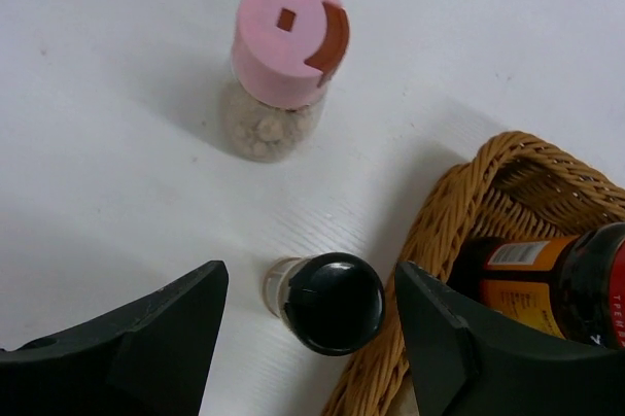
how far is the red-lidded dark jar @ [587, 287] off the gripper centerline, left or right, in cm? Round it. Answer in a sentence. Relative to the jaws, the side-to-side position of the red-lidded dark jar @ [587, 287] is 12 centimeters right.
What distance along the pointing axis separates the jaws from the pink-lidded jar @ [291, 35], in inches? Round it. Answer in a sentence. The fingertips would draw even with the pink-lidded jar @ [291, 35] after a forward move of 3 inches.
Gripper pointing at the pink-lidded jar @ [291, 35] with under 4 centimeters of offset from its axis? no
